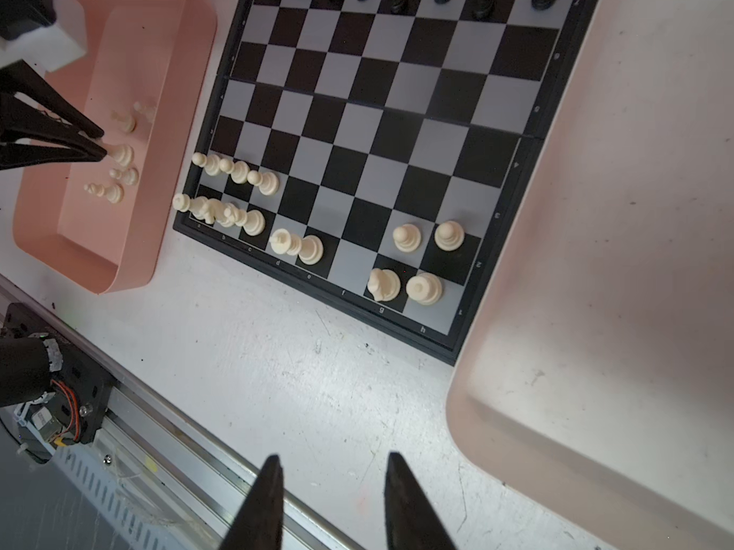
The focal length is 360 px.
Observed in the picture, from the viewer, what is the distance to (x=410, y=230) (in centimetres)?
21.2

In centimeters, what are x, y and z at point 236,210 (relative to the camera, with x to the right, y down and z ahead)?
(-9.1, -4.1, 23.8)

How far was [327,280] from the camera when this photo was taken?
0.789ft

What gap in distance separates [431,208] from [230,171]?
144mm

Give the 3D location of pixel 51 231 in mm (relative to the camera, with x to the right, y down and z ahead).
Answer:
(-359, -47, 371)

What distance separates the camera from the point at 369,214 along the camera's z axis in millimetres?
232

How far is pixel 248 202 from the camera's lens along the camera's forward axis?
265 millimetres

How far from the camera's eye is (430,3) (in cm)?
22.5

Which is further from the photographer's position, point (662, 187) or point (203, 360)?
point (203, 360)

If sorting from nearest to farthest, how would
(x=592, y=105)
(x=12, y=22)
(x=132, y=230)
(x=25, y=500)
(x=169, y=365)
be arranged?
(x=12, y=22) → (x=592, y=105) → (x=132, y=230) → (x=169, y=365) → (x=25, y=500)

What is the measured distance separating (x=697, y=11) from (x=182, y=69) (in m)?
0.337

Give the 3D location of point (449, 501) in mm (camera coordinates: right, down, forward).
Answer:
(48, 129, 229)

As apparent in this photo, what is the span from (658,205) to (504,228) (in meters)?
0.074

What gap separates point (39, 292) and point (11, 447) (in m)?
0.173

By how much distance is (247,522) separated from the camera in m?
0.069

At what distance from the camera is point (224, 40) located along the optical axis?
12.07 inches

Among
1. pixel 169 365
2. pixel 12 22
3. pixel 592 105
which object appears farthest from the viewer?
pixel 169 365

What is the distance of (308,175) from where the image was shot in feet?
0.813

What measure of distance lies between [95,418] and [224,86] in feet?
1.038

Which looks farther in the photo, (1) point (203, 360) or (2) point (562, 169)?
(1) point (203, 360)

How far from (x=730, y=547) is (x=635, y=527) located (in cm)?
4.0

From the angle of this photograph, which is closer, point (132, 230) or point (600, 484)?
point (600, 484)

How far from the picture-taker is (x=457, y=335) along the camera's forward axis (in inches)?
8.31
